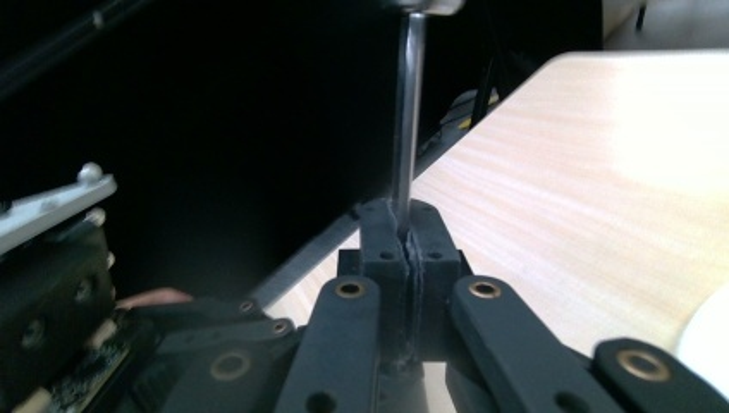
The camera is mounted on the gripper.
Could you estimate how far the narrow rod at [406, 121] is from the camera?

86 mm

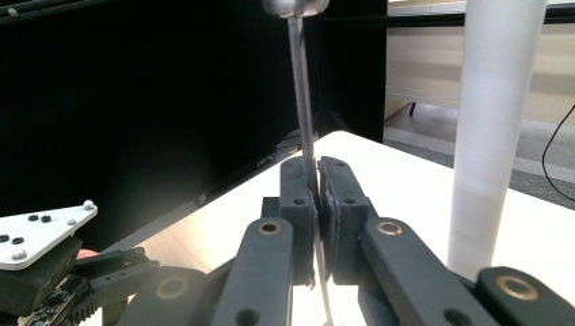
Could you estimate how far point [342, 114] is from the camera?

1516 mm

